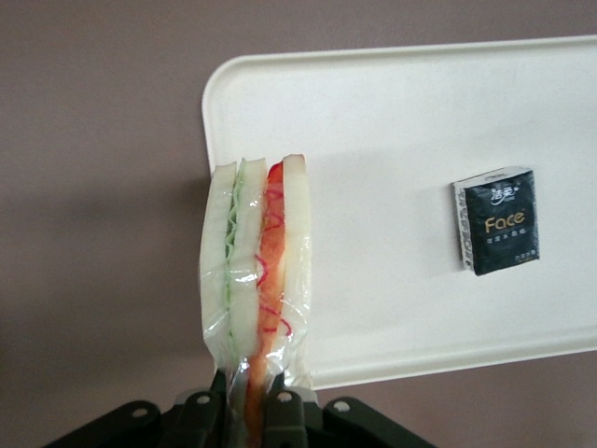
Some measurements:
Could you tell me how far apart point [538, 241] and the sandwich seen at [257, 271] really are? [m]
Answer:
0.248
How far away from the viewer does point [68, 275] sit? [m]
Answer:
0.277
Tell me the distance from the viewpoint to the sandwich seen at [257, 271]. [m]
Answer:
0.143
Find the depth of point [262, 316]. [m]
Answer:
0.135
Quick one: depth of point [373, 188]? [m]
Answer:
0.285
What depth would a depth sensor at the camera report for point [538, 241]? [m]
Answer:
0.283
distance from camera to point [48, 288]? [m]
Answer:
0.278
